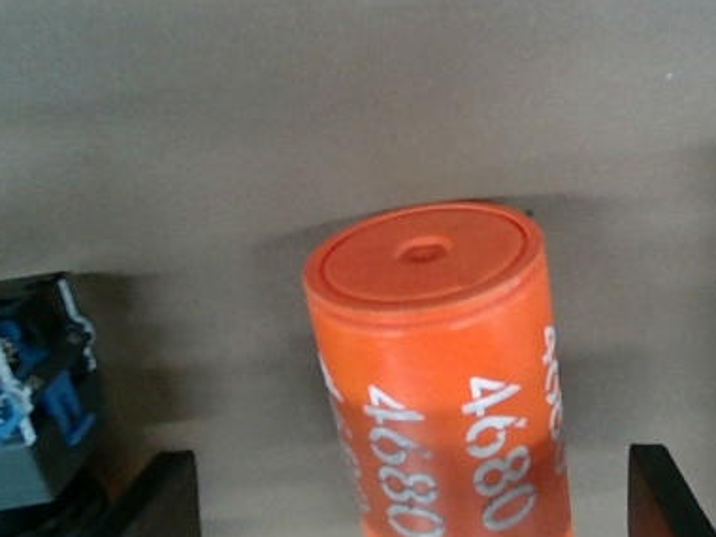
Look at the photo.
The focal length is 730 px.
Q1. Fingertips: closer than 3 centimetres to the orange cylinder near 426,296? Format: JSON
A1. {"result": false}

